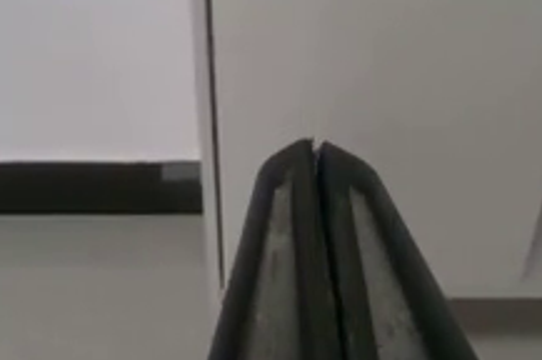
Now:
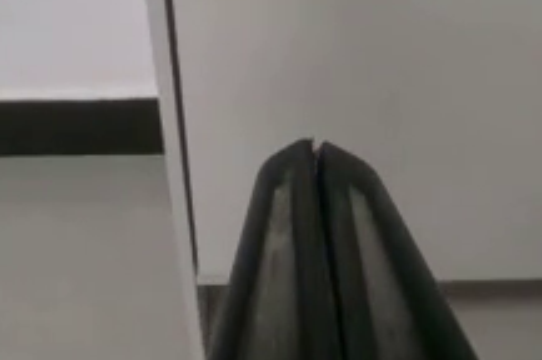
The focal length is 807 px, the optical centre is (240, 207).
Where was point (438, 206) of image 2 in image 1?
[431, 225]
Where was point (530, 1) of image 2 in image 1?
[495, 45]
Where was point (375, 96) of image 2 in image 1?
[376, 124]
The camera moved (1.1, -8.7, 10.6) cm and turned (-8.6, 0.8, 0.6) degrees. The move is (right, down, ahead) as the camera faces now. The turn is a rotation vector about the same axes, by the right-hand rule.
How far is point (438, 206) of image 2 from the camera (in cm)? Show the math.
Match in image 1: (431, 225)
Lens distortion: small
Corrected for the turn = (431, 225) rotated by (8.6, -0.8, -0.6) degrees = (420, 101)
Shift in y = 101 − 206 = -105 px
Pixels from centre = 101 − 207 = -106 px
Depth = (focal length × move down − pixels from centre × move ahead) / shift = (807 × (-8.7) − (-106) × 10.6) / (-105) = (-7020.9 − (-1123.6)) / (-105) = -5897.3 / (-105) = 56.2 cm
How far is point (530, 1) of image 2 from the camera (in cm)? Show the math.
Match in image 1: (495, 45)
Lens distortion: small
Corrected for the turn = (495, 45) rotated by (8.6, -0.8, -0.6) degrees = (491, -88)
Shift in y = -88 − 1 = -89 px
Pixels from centre = -88 − 207 = -295 px
Depth = (focal length × move down − pixels from centre × move ahead) / shift = (807 × (-8.7) − (-295) × 10.6) / (-89) = (-7020.9 − (-3127)) / (-89) = -3893.9 / (-89) = 43.8 cm
